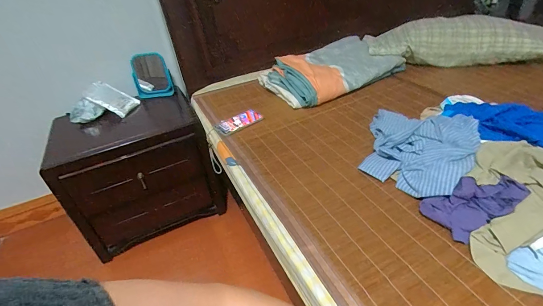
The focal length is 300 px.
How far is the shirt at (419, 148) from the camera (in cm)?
76.1
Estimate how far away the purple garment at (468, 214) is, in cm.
61.8
